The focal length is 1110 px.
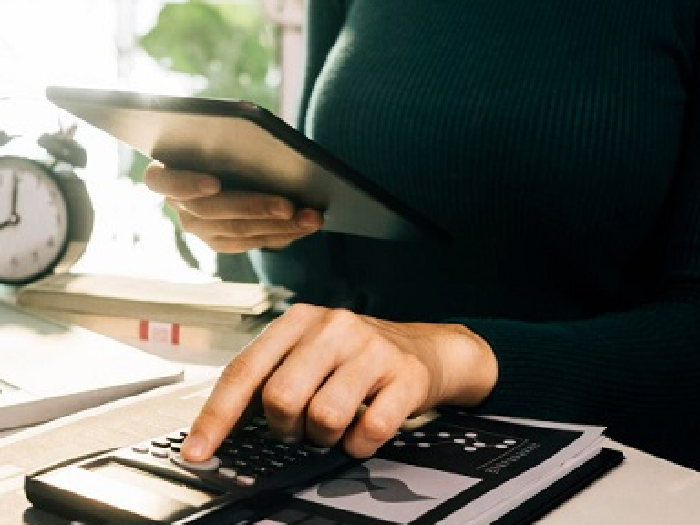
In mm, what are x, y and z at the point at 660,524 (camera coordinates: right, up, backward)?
(150, -127, -559)

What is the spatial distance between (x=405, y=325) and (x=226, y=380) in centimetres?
16

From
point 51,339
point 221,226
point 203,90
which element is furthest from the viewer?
point 203,90

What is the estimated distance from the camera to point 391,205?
2.62 feet

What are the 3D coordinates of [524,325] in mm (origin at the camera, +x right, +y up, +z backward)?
(126, -46, -824)

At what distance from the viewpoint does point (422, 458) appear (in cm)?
58

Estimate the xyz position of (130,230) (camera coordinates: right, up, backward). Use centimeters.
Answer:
(-71, 10, -354)

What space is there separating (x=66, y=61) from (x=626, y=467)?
3276mm

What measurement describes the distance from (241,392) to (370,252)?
69 centimetres

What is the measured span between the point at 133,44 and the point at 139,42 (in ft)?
0.80

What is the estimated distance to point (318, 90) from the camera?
1271 mm

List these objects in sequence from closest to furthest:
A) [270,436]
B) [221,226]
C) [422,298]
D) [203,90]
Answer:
[270,436] < [221,226] < [422,298] < [203,90]

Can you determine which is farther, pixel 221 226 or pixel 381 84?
pixel 381 84

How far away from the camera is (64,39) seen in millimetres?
3616

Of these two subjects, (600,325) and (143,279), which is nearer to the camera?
(600,325)

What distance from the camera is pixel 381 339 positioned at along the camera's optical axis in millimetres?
604

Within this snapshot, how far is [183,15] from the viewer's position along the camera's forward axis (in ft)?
10.7

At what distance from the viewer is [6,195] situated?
1152 mm

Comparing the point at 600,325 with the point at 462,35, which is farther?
the point at 462,35

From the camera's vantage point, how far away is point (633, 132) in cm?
109

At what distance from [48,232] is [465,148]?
0.44 meters

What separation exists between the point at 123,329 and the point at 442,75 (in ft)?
1.45

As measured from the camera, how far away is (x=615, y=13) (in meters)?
1.13
